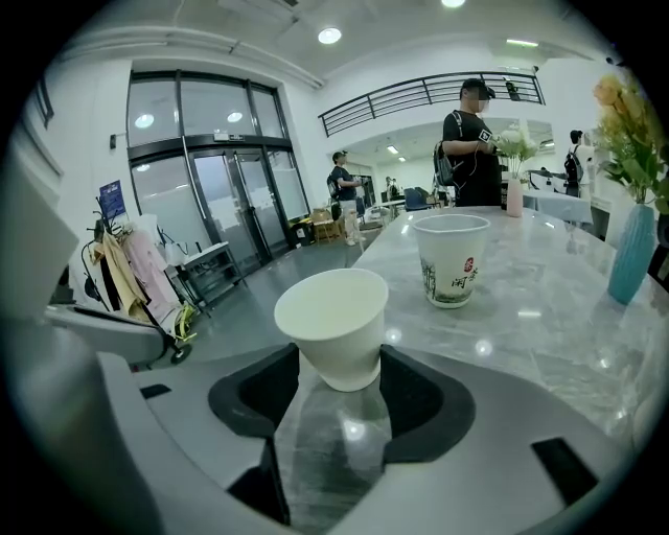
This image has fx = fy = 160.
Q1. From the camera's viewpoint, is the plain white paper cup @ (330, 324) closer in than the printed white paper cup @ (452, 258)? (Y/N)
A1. Y.

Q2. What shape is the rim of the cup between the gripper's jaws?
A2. The rim is round.

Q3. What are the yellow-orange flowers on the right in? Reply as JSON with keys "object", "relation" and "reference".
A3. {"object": "yellow-orange flowers", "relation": "in", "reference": "blue vase"}

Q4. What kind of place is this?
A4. It is a bright indoor room with white walls, tall glass doors and an upper railing.

